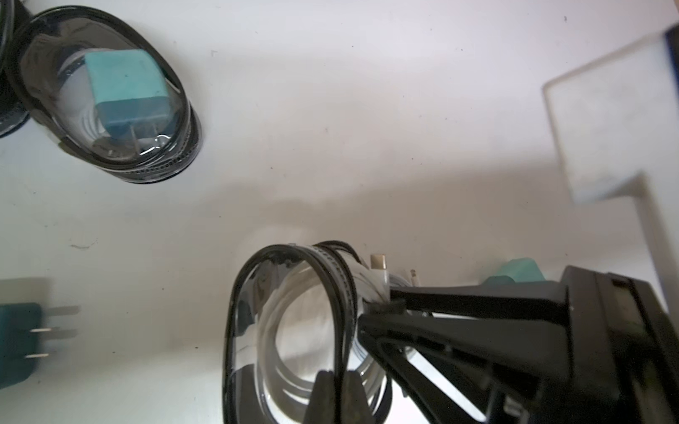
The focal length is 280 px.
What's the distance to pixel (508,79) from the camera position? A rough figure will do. 31cm.
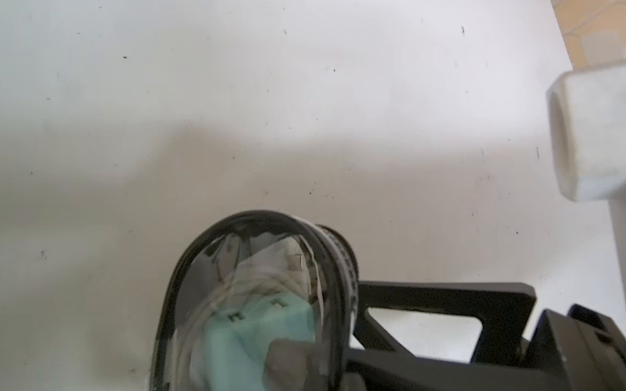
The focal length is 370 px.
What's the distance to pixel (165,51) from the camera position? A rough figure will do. 18cm.
